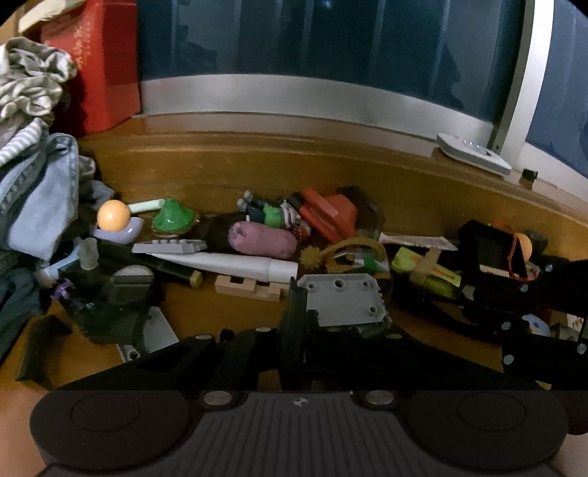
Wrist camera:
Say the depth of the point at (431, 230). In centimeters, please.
28.8 centimeters.
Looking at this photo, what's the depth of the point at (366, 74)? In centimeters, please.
30.5 centimeters.
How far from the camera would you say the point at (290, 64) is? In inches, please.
11.9 inches.
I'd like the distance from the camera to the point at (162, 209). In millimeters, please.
243 millimeters.
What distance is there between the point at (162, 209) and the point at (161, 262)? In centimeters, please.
6.1 centimeters.
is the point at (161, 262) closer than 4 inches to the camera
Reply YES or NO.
NO.
